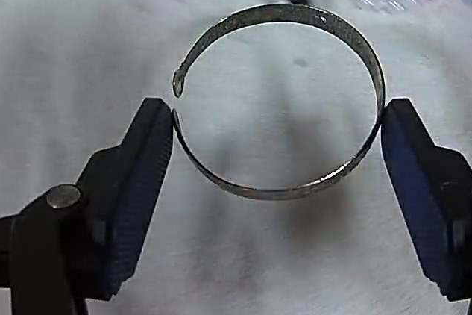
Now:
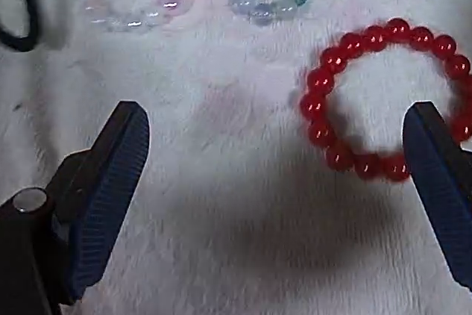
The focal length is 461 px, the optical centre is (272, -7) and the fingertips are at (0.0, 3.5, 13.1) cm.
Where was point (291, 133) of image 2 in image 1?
out of view
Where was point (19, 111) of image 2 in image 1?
[298, 67]
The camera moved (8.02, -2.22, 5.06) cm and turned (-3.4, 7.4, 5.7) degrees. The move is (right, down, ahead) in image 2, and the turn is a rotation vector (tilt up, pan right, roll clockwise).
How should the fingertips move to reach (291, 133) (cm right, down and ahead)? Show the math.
In image 1: out of view, so can't triangulate
Estimated depth ≈ 14.4 cm
Right of the camera = (x − centre x) × depth ÷ focal length = (291 − 272) × 14.4 ÷ 461 = 0.6 cm
Down from the camera = (y − centre y) × depth ÷ focal length = (133 − (-7)) × 14.4 ÷ 461 = 4.4 cm
Offset = (right, down, depth) − fingertips = (0.6, 4.4, 14.4) − (0.0, 3.5, 13.1) = (0.6, 0.9, 1.3) cm
Between the fingers? maybe
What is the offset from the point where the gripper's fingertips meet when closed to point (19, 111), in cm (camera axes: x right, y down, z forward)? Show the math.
In image 1: (298, 67)
Lens distortion: too large to triangulate
Estimated depth ≈ 14.0 cm
Right of the camera ≈ -8.9 cm
Down from the camera ≈ 4.1 cm
Offset = (right, down, depth) − fingertips = (-8.9, 4.1, 14.0) − (0.0, 3.5, 13.1) = (-8.9, 0.6, 0.9) cm
Between the fingers? no
